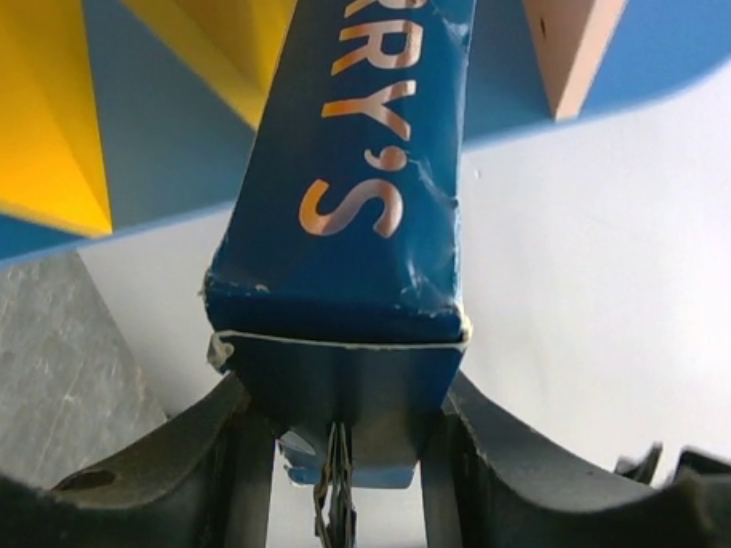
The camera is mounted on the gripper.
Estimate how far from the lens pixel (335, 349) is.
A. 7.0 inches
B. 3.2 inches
B
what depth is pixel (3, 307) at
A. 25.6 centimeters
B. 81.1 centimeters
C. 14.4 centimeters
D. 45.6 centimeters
D
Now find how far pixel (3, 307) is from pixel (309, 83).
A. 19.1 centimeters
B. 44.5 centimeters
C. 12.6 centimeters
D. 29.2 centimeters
B
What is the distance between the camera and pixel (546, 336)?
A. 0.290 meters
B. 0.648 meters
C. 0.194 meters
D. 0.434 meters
B
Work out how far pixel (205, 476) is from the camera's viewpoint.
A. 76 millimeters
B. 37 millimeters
A
